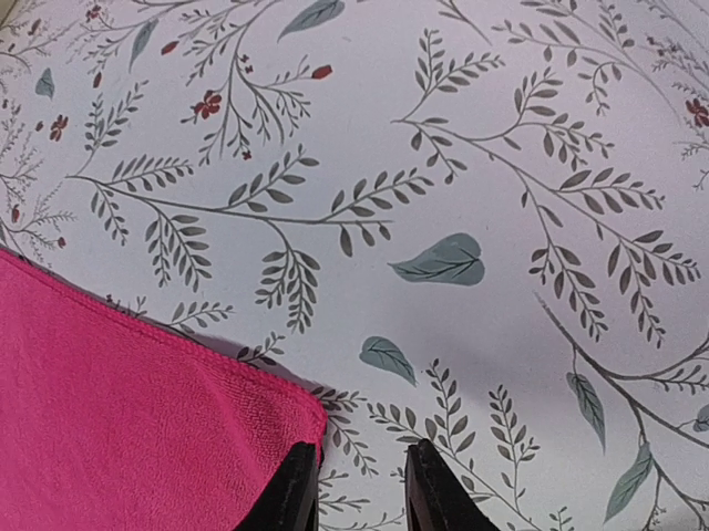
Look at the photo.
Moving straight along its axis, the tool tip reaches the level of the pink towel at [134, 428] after 0.035 m.
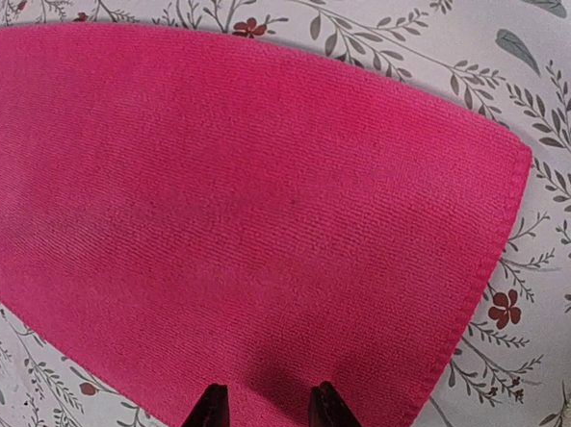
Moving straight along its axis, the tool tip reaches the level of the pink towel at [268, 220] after 0.032 m.
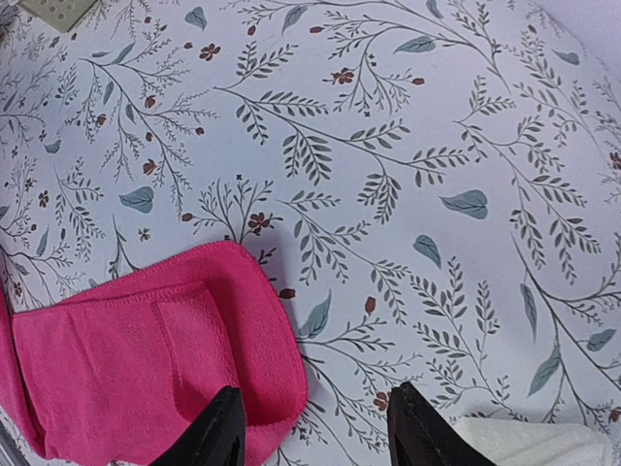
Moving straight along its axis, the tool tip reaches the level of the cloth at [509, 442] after 0.024 m.
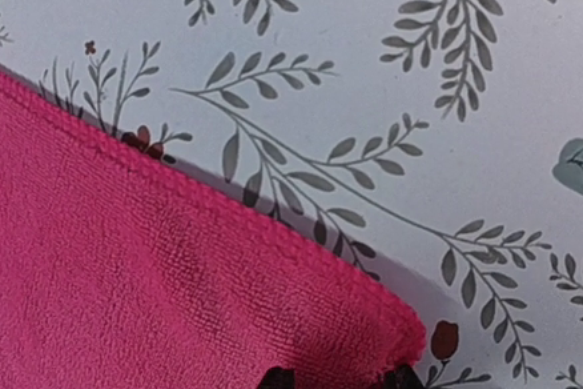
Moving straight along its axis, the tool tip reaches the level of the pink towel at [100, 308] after 0.019 m.
